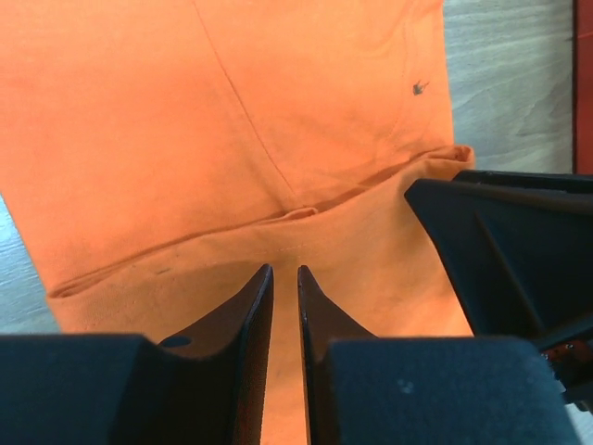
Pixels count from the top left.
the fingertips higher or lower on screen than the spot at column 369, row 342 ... higher
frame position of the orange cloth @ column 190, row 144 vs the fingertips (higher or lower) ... higher
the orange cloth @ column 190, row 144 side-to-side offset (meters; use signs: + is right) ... -0.037
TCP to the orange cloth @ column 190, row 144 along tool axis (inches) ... 1.4
